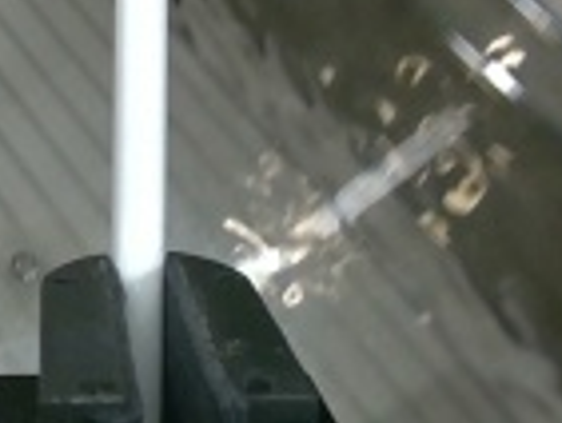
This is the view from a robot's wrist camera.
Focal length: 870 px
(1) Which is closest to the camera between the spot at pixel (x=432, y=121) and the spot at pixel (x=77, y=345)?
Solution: The spot at pixel (x=77, y=345), by the look of it.
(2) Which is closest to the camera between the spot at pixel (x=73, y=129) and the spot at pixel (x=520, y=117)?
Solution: The spot at pixel (x=520, y=117), by the look of it.
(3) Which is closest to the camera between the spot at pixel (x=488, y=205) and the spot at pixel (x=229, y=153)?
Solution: The spot at pixel (x=488, y=205), by the look of it.
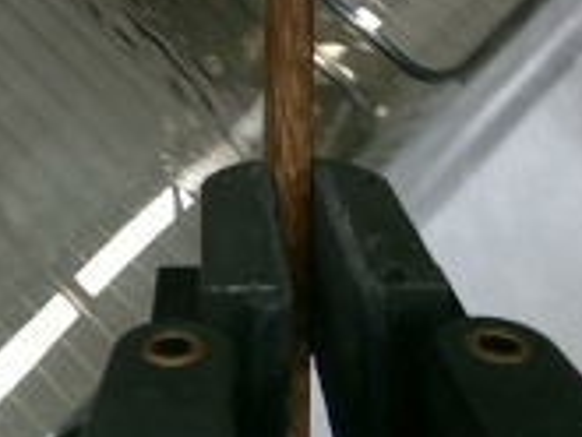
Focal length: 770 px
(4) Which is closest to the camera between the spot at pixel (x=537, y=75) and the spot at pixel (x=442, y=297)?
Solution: The spot at pixel (x=442, y=297), by the look of it.
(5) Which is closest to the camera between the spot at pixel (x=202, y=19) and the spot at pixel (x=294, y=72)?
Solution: The spot at pixel (x=294, y=72), by the look of it.
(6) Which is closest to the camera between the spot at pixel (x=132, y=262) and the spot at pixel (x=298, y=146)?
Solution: The spot at pixel (x=298, y=146), by the look of it.
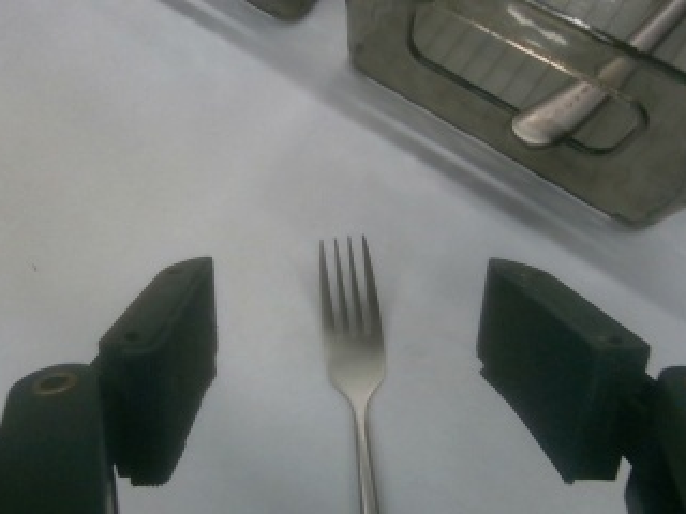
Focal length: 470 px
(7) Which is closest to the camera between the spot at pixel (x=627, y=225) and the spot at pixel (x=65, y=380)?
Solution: The spot at pixel (x=65, y=380), by the look of it.
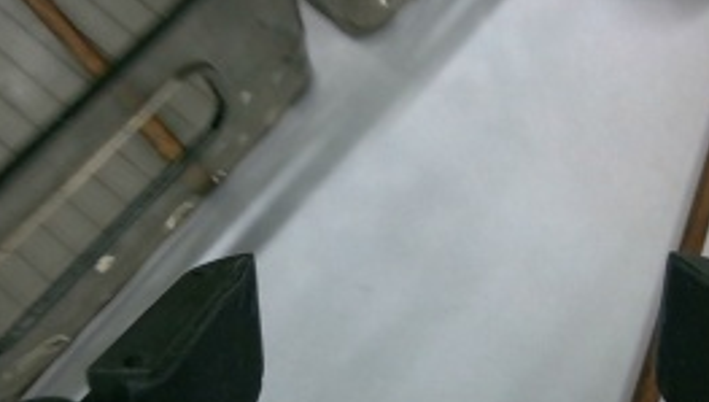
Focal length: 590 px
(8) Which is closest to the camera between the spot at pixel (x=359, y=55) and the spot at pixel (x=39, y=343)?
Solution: The spot at pixel (x=39, y=343), by the look of it.
